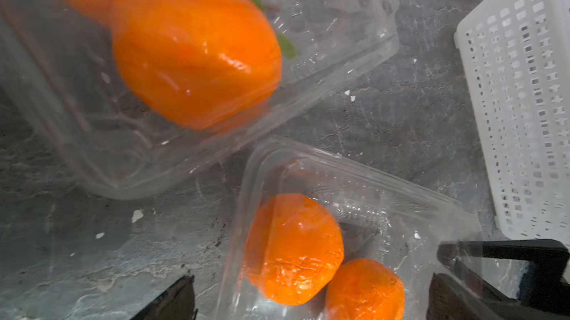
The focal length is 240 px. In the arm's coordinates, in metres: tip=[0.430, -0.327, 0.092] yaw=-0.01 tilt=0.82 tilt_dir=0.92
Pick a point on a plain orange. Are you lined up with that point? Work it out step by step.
Plain orange: at (293, 249)
Where the gripper would land if lowered vertically: (277, 271)
Gap right in the picture ≈ 0.010 m
Gap up in the picture ≈ 0.009 m
Picture right, in the arm's axes = (cos(yaw), sin(yaw)) = (cos(-0.01), sin(-0.01)) = (1.000, -0.010)
Picture up, in the arm's axes = (-sin(yaw), cos(yaw)) = (0.010, 1.000)
Move = gap right * picture right + gap up * picture up = 0.010 * (1.000, -0.010) + 0.009 * (0.010, 1.000) = (0.010, 0.009) m
Goal = tip + move = (0.430, -0.327) + (0.010, 0.009) = (0.440, -0.318) m
Length of the move = sqrt(0.010^2 + 0.009^2) = 0.013 m
Lined up (within 0.02 m)? 0.013 < 0.02, so yes
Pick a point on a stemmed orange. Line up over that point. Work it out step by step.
Stemmed orange: at (364, 307)
Where the gripper would land if lowered vertically: (277, 271)
Gap right in the picture ≈ 0.057 m
Gap up in the picture ≈ -0.027 m
Picture right, in the arm's axes = (cos(yaw), sin(yaw)) = (cos(-0.01), sin(-0.01)) = (1.000, -0.010)
Picture up, in the arm's axes = (-sin(yaw), cos(yaw)) = (0.010, 1.000)
Move = gap right * picture right + gap up * picture up = 0.057 * (1.000, -0.010) + (-0.027) * (0.010, 1.000) = (0.057, -0.028) m
Goal = tip + move = (0.430, -0.327) + (0.057, -0.028) = (0.487, -0.355) m
Length of the move = sqrt(0.057^2 + (-0.028)^2) = 0.064 m
Lined up to begin with (within 0.02 m)? 0.064 >= 0.02, so no
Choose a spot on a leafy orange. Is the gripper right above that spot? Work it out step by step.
Leafy orange: at (194, 47)
Where the gripper would land if lowered vertically: (277, 271)
Gap right in the picture ≈ -0.048 m
Gap up in the picture ≈ 0.084 m
Picture right, in the arm's axes = (cos(yaw), sin(yaw)) = (cos(-0.01), sin(-0.01)) = (1.000, -0.010)
Picture up, in the arm's axes = (-sin(yaw), cos(yaw)) = (0.010, 1.000)
Move = gap right * picture right + gap up * picture up = -0.048 * (1.000, -0.010) + 0.084 * (0.010, 1.000) = (-0.047, 0.084) m
Goal = tip + move = (0.430, -0.327) + (-0.047, 0.084) = (0.383, -0.243) m
Length of the move = sqrt((-0.047)^2 + 0.084^2) = 0.096 m
Lined up (within 0.02 m)? 0.096 >= 0.02, so no
